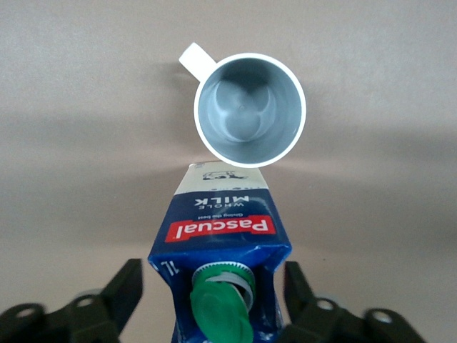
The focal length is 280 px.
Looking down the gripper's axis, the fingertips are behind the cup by 13.5cm.
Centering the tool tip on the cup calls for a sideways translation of 3.0cm to the right.
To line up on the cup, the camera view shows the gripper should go up.
